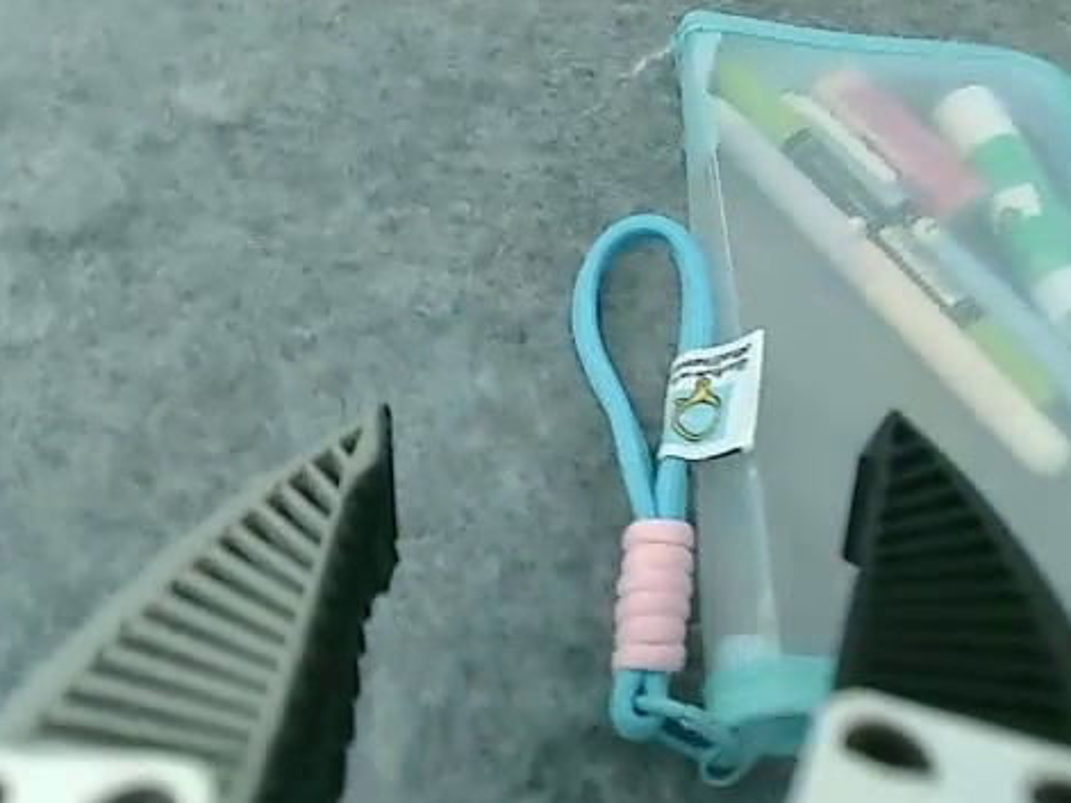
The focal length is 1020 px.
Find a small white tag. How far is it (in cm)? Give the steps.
Pixel: (712, 396)
Edge pixels: (666, 389), (759, 399)
Apparent size = sqrt((759 - 666)^2 + (399 - 389)^2) = 94 px
Actual size ≈ 2.3 cm
Distance = focal length * actual size / apparent size = 1020 * 2.3 / 94 = 25.0 cm
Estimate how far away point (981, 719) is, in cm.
7.9
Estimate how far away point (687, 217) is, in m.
0.298
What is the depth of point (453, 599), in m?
0.223
